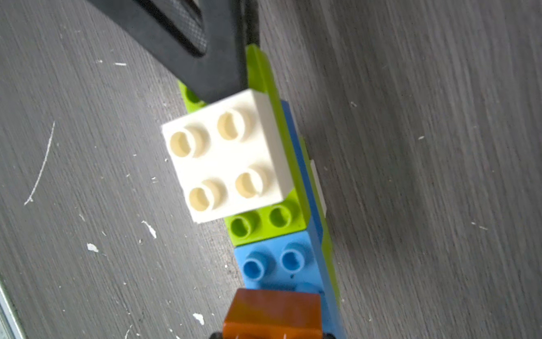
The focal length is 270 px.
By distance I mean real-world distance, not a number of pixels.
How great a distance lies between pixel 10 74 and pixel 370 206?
28.7cm

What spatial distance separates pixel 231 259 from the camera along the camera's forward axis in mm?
196

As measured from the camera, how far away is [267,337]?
83mm

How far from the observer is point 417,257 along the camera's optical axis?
16.0cm

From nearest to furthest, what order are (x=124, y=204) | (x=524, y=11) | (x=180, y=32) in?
(x=180, y=32) → (x=524, y=11) → (x=124, y=204)

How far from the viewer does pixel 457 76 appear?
0.15m

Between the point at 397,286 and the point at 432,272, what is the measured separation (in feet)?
0.07

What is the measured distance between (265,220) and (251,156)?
25 mm

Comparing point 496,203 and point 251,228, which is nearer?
point 251,228

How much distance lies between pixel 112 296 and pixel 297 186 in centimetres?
21.7

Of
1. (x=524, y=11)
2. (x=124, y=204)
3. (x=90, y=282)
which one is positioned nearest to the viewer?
(x=524, y=11)

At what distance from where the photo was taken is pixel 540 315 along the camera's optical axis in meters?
0.14

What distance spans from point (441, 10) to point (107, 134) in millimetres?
228

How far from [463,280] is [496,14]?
13.6cm

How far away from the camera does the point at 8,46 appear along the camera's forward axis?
0.752ft

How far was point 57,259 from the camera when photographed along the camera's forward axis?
0.801ft

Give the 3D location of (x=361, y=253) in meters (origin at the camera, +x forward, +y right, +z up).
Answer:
(0.170, 0.058, -0.051)

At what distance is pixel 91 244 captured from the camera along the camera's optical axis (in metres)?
0.23

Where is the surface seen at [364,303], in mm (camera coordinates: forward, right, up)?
(172, 62, -83)

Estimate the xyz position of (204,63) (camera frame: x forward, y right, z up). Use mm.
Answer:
(84, -19, 29)

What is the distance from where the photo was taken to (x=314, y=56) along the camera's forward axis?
16.6 cm

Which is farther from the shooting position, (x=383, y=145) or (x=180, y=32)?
(x=383, y=145)

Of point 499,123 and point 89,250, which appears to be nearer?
point 499,123
